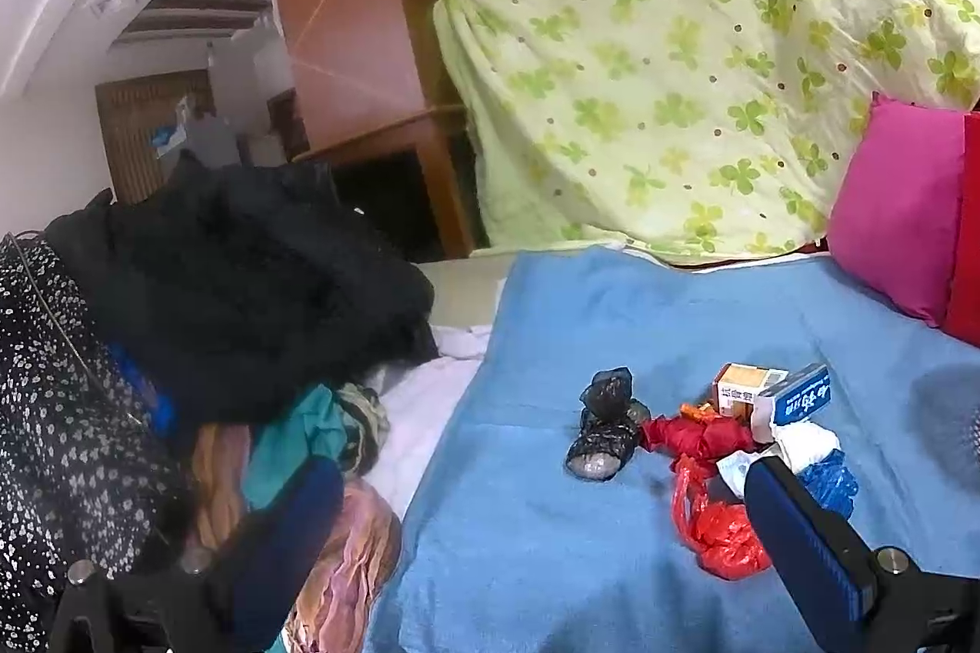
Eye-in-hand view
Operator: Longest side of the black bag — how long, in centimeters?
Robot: 12.7cm
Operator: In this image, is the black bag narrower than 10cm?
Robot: yes
